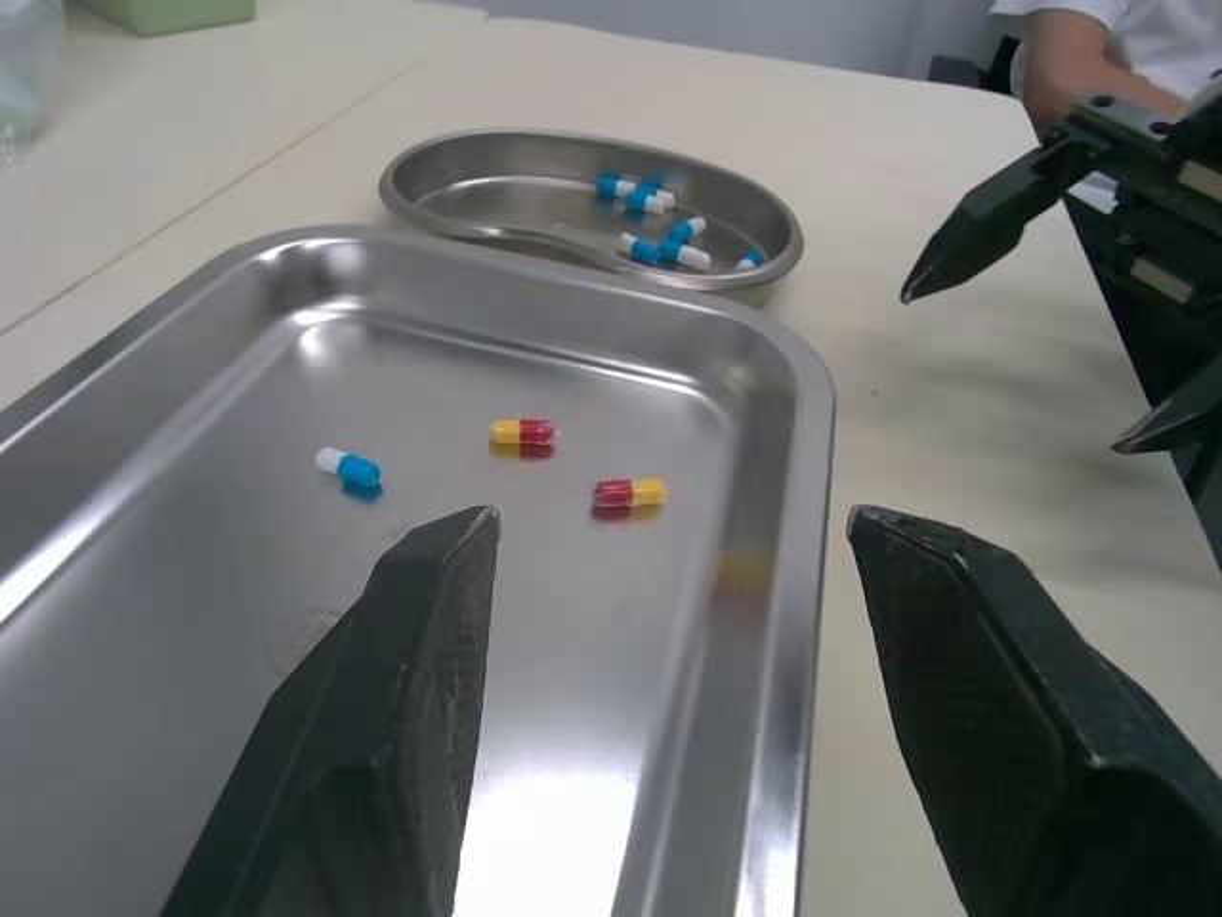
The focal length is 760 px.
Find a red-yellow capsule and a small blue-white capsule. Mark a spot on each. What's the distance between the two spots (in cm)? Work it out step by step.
Red-yellow capsule: at (631, 491), depth ~ 21.7 cm
Small blue-white capsule: at (354, 469), depth ~ 21.4 cm
Gap across the image ~ 7.9 cm
Depth gap = 21.7 - 21.4 = 0.3 cm
Total distance = sqrt(gap across the image**2 + depth gap**2) = sqrt(7.9**2 + 0.3**2) = 7.9 cm
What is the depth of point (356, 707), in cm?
6.2
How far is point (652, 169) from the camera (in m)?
0.362
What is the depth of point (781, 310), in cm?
30.8
